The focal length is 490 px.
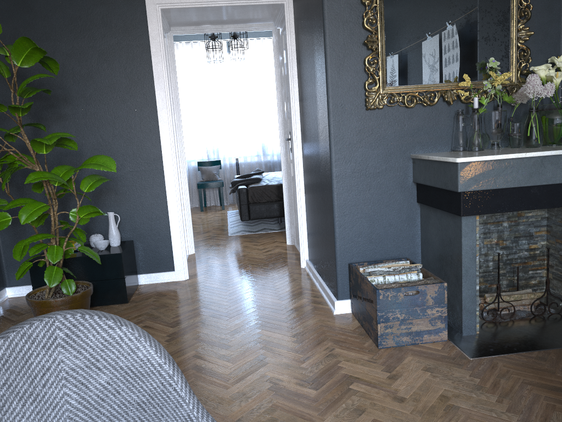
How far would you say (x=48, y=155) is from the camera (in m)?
3.85

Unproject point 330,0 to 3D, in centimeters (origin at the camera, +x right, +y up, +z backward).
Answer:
(29, 126, -282)

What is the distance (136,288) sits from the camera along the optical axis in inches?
156

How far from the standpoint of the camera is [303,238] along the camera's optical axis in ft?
13.7

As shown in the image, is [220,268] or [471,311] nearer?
[471,311]

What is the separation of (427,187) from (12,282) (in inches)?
131

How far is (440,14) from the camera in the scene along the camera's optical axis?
9.46 ft

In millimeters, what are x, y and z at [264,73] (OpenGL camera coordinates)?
(-277, 2473, -8316)

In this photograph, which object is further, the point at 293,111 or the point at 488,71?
the point at 293,111

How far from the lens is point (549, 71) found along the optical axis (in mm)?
2882

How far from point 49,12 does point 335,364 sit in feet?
10.8

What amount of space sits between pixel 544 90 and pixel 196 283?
2.79m

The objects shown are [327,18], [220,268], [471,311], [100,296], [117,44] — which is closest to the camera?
[471,311]

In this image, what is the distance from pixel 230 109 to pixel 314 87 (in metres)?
5.32

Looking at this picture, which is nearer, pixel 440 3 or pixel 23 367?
pixel 23 367

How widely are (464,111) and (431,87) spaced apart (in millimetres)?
274

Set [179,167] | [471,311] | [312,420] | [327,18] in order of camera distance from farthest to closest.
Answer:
[179,167] > [327,18] > [471,311] > [312,420]

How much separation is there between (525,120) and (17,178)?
12.2 ft

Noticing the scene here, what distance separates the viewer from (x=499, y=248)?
124 inches

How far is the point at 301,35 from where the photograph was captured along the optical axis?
3.59m

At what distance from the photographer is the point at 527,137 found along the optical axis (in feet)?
9.10

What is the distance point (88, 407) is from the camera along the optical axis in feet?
3.28

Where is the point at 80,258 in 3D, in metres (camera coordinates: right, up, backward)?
(-1.44, -0.28, -3.49)
